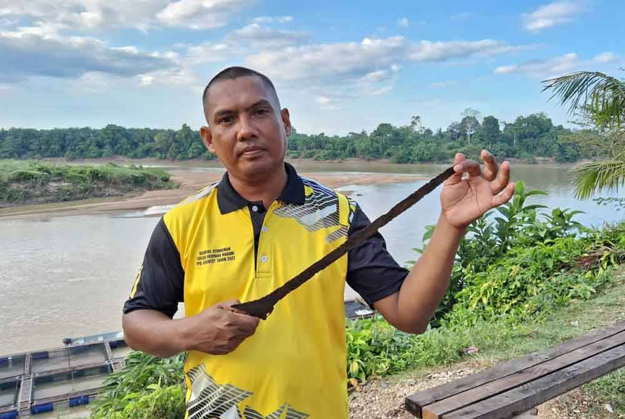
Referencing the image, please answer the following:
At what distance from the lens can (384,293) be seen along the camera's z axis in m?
1.20

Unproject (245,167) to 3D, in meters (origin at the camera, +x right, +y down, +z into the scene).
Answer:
(-0.15, -0.10, 1.18)

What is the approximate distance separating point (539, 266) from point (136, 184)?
1095 inches

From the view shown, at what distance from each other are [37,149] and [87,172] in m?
26.4

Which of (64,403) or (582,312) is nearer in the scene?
(582,312)

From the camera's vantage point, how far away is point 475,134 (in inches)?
853

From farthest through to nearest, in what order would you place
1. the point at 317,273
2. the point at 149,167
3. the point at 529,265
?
the point at 149,167
the point at 529,265
the point at 317,273

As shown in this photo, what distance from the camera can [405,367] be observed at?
3596mm

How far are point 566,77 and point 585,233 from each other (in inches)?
76.8

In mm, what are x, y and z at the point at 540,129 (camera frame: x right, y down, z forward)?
(9171, -3199, 20719)

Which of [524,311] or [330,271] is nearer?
[330,271]

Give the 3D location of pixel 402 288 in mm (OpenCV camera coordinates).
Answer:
(206, 181, 1180)

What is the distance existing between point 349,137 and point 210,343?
184 feet

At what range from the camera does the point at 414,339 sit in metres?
3.89

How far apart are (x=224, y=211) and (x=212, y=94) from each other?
0.90ft

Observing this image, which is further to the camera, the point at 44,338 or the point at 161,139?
the point at 161,139

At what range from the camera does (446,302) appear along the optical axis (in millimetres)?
5156

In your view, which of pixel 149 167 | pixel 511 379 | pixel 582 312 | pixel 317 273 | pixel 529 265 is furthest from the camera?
pixel 149 167

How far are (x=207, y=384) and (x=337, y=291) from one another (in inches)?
13.8

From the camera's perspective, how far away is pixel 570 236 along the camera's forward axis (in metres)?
5.71

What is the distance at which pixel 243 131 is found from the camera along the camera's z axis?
3.80 feet

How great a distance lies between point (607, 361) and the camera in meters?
2.38

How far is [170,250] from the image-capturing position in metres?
1.15
